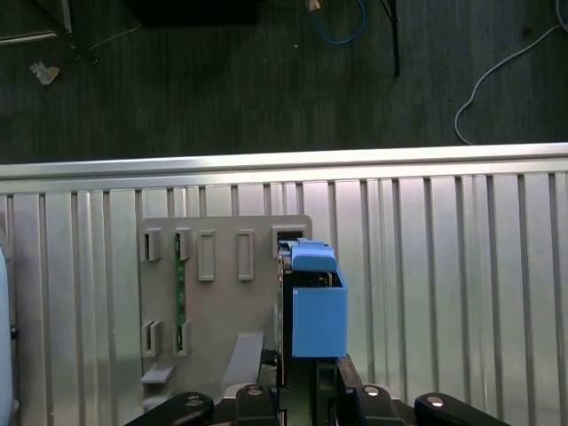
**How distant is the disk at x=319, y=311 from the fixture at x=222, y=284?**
roughly 313 mm

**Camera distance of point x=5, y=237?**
roughly 420 mm

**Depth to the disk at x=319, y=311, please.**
roughly 122 mm

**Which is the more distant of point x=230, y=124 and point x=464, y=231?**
point x=230, y=124

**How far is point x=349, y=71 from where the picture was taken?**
roughly 1259 mm

